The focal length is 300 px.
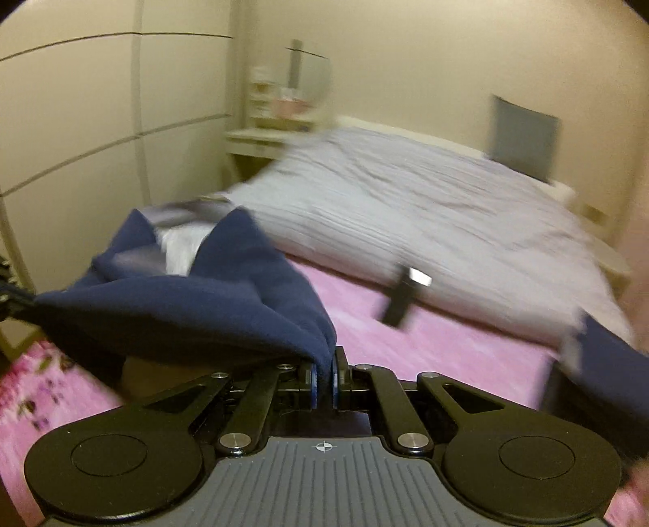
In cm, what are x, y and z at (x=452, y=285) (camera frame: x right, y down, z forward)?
(30.1, 0.9, 65.4)

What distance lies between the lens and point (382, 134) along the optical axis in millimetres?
1260

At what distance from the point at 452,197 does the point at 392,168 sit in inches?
10.46

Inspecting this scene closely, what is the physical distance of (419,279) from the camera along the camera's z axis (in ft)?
2.227

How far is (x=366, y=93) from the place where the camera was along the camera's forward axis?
1528 millimetres

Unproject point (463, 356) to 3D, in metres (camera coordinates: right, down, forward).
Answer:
(0.305, 0.162, 0.589)

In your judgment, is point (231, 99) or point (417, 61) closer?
point (417, 61)

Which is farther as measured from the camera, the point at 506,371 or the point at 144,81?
the point at 144,81

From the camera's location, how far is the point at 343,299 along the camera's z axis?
0.717 metres

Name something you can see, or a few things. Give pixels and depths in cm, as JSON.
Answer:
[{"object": "bed", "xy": [426, 337], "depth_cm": 63.1}, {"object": "pale grey quilt", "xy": [426, 211], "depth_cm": 98.7}]

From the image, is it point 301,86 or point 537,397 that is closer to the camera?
point 537,397

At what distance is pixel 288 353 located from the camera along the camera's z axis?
111 millimetres

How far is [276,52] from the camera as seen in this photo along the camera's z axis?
5.182 ft

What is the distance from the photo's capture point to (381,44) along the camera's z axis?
131.3cm

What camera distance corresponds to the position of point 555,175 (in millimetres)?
1245

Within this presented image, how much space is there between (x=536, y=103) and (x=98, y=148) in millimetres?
2311

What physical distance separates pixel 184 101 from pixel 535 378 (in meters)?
2.146

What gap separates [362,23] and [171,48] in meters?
1.128
